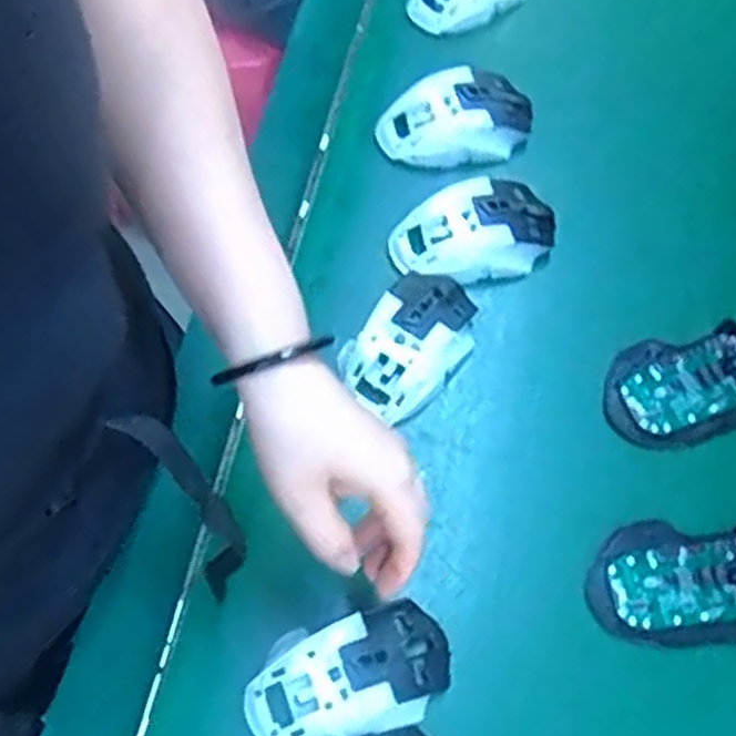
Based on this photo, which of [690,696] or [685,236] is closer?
[690,696]

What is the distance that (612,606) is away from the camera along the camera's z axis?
1.766 feet

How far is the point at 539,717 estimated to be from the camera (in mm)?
511

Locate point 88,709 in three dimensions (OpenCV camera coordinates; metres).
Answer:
(-0.158, 0.193, 0.495)

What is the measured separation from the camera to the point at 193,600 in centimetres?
51.8

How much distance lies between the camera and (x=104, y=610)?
51.2cm

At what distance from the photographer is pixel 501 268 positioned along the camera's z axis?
619mm

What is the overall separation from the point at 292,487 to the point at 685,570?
275mm

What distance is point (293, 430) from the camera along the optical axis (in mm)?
409

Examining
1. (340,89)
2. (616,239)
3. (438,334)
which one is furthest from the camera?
(616,239)

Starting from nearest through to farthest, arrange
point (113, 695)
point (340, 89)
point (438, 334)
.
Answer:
1. point (113, 695)
2. point (438, 334)
3. point (340, 89)

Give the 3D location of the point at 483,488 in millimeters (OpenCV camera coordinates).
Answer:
(73, 76, 567)

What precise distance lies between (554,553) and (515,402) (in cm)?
10.1

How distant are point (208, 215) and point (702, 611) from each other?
1.219 ft

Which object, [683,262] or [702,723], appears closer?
[702,723]

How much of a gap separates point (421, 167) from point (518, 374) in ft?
0.568

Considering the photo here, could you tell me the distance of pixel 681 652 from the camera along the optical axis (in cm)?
53.1

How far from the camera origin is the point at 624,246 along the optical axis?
2.678ft

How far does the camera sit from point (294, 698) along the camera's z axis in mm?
487

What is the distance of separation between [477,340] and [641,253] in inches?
10.40

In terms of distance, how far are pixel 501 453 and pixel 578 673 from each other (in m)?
0.138

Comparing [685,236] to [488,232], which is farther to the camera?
[685,236]

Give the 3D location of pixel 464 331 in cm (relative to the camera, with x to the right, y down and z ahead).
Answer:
(6.4, -2.4, 59.7)
